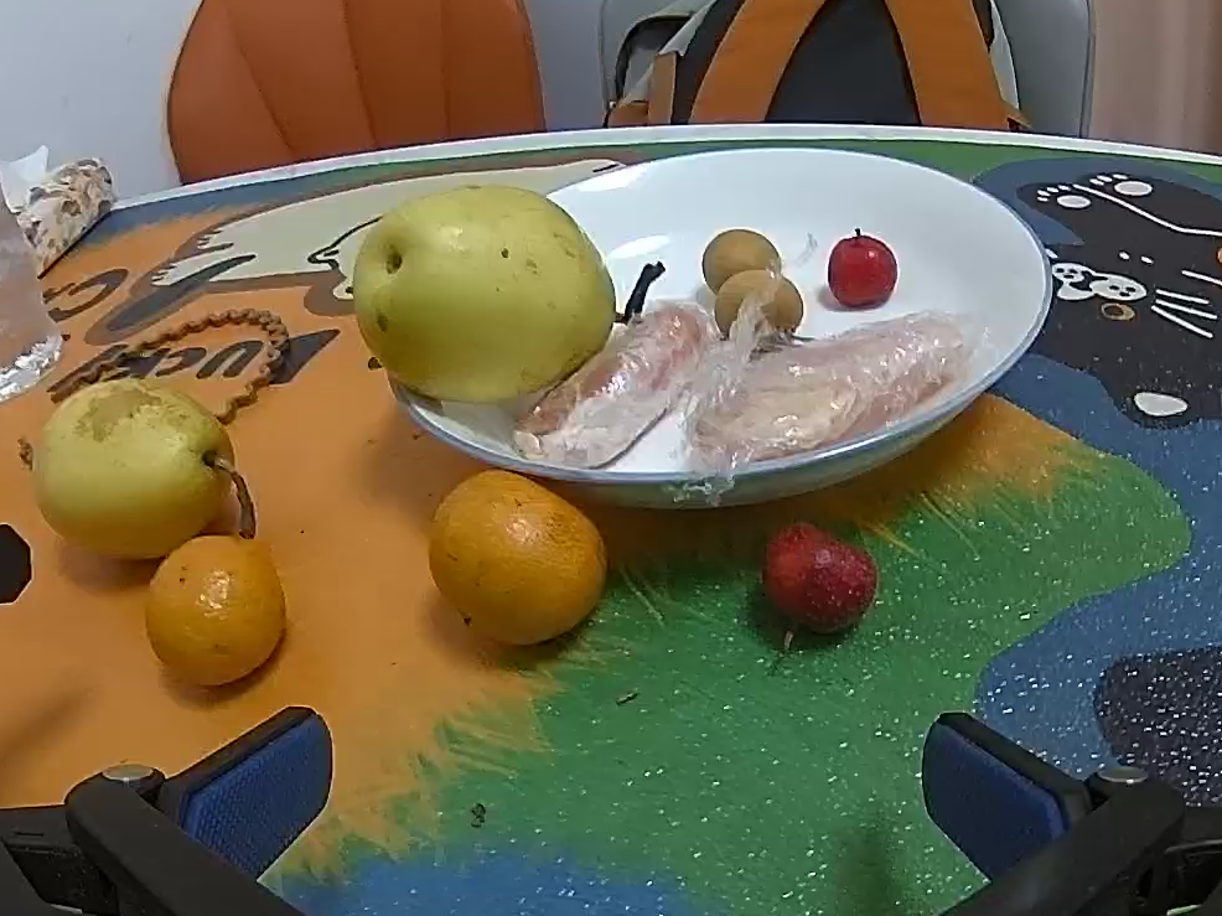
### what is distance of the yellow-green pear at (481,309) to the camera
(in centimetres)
Approximately 23.5 cm

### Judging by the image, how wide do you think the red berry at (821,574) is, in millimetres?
Approximately 26 mm

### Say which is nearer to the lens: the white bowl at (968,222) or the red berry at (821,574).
The red berry

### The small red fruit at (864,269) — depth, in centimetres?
Approximately 30.2 cm

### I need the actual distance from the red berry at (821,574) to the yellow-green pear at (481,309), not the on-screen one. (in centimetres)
Approximately 10.9 cm

